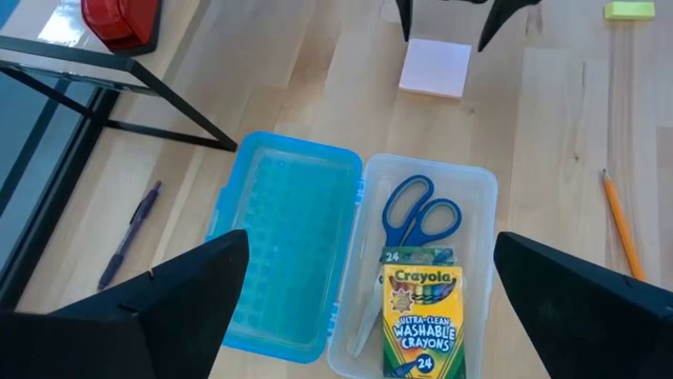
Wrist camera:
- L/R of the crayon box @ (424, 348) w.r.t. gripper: Right
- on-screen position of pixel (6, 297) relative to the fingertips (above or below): Below
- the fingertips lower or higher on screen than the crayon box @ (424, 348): Higher
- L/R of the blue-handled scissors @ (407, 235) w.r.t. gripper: Right
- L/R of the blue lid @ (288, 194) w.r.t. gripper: Left
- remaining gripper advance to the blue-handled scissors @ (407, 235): 22.5 centimetres
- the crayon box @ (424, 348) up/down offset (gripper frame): Down: 17.3 centimetres
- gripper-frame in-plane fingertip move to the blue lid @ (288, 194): Left: 6.8 centimetres, down: 7.7 centimetres
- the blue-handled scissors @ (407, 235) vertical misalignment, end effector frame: Down: 10.8 centimetres
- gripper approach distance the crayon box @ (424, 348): 13.5 centimetres
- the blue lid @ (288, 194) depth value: 38.4 centimetres
